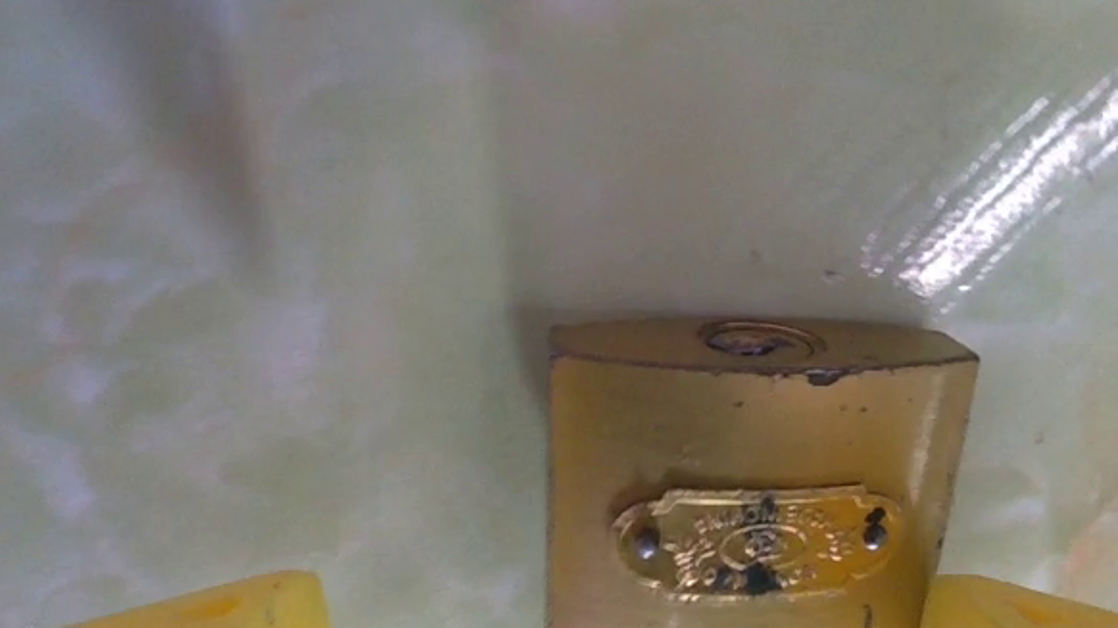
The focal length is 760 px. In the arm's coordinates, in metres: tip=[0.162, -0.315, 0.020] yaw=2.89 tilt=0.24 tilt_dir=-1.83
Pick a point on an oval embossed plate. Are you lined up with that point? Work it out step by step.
Oval embossed plate: pixel (759, 544)
Going straight down, the gripper lands at: (623, 563)
Gap right in the picture ≈ 0.015 m
Gap up in the picture ≈ 0.009 m
Picture right, in the arm's axes = (cos(yaw), sin(yaw)) = (cos(2.89), sin(2.89)) = (-0.969, 0.249)
Picture up, in the arm's axes = (-sin(yaw), cos(yaw)) = (-0.249, -0.969)
Move = gap right × picture right + gap up × picture up = 0.015 × (-0.969, 0.249) + 0.009 × (-0.249, -0.969) = (-0.017, -0.005) m
Goal = tip + move = (0.162, -0.315) + (-0.017, -0.005) = (0.145, -0.320) m
Length of the move = √((-0.017)² + (-0.005)²) = 0.018 m
Lined up (within 0.02 m)? 0.018 < 0.02, so yes
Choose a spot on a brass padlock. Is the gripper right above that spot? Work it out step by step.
Brass padlock: pixel (759, 446)
Going straight down, the gripper lands at: (623, 563)
Gap right in the picture ≈ 0.014 m
Gap up in the picture ≈ 0.021 m
Picture right, in the arm's axes = (cos(yaw), sin(yaw)) = (cos(2.89), sin(2.89)) = (-0.969, 0.249)
Picture up, in the arm's axes = (-sin(yaw), cos(yaw)) = (-0.249, -0.969)
Move = gap right × picture right + gap up × picture up = 0.014 × (-0.969, 0.249) + 0.021 × (-0.249, -0.969) = (-0.019, -0.017) m
Goal = tip + move = (0.162, -0.315) + (-0.019, -0.017) = (0.143, -0.332) m
Length of the move = √((-0.019)² + (-0.017)²) = 0.025 m
Lined up (within 0.02 m)? 0.025 ≥ 0.02, so no
